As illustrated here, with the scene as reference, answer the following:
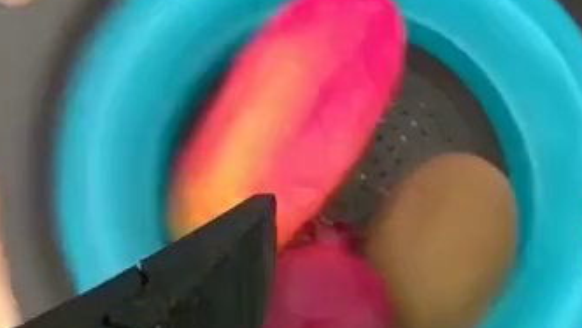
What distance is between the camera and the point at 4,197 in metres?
0.15

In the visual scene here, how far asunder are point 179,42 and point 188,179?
1.90 inches

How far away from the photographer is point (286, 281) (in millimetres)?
180

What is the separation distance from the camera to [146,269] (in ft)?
0.26

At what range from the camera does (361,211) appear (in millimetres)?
235

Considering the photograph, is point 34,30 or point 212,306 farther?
point 34,30

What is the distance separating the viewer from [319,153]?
185 millimetres

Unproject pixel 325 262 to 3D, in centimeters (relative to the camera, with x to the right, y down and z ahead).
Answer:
(1.2, 3.1, 18.5)

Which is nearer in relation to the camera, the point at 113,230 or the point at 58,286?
the point at 58,286

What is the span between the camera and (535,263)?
0.654 ft

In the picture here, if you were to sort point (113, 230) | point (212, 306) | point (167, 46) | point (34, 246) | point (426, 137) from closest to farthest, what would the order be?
1. point (212, 306)
2. point (34, 246)
3. point (113, 230)
4. point (167, 46)
5. point (426, 137)

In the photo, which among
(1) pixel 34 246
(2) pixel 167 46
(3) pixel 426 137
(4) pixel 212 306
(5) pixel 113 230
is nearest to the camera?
(4) pixel 212 306

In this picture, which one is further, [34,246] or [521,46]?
[521,46]

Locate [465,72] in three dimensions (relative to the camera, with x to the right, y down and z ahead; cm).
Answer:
(7.4, -3.9, 23.2)

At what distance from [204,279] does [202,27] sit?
5.74 inches

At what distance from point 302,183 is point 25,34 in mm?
88

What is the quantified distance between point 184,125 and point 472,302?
0.392 feet

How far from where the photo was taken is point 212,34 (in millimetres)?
211

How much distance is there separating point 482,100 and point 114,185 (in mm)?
147

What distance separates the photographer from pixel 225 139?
18.7 centimetres

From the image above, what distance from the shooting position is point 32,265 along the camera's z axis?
0.15 m

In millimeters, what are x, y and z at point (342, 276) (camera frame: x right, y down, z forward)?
(17, 35, 183)

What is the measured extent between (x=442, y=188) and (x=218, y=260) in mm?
134
